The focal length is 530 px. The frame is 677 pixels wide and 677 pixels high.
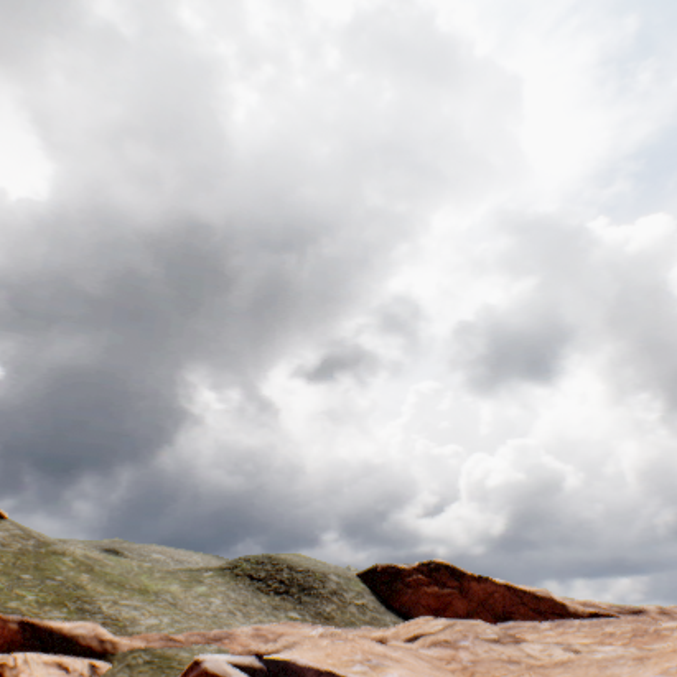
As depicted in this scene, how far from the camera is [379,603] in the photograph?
5971cm

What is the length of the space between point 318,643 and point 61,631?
62.4 feet

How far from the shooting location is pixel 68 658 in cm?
3008

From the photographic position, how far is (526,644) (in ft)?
87.2

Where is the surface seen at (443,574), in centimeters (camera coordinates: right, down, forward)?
(1184, 2669, 6201)

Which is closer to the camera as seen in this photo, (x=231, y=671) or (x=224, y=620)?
(x=231, y=671)

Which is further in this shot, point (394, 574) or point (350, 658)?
point (394, 574)

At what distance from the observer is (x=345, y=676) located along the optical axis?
1804 cm

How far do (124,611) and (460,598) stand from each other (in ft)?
117

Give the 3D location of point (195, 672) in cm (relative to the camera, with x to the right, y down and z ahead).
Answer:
(-479, 1104, 1805)

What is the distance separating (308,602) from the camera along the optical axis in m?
54.0

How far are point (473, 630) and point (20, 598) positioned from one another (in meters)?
33.3

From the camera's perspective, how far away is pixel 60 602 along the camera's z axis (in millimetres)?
40648

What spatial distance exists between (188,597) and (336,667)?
37.0 meters

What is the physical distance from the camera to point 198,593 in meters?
51.8

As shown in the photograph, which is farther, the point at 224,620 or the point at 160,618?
the point at 224,620

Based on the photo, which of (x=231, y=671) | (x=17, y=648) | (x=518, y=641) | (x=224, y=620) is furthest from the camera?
(x=224, y=620)

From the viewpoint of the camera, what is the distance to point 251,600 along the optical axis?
2062 inches

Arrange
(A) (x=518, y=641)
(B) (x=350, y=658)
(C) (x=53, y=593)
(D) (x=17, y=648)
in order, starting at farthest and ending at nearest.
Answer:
(C) (x=53, y=593)
(D) (x=17, y=648)
(A) (x=518, y=641)
(B) (x=350, y=658)

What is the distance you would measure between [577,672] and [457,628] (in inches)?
260

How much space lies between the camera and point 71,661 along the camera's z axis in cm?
2830

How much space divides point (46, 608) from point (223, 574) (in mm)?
24434

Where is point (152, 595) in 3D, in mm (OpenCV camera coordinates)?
(-16706, 22854, 48085)
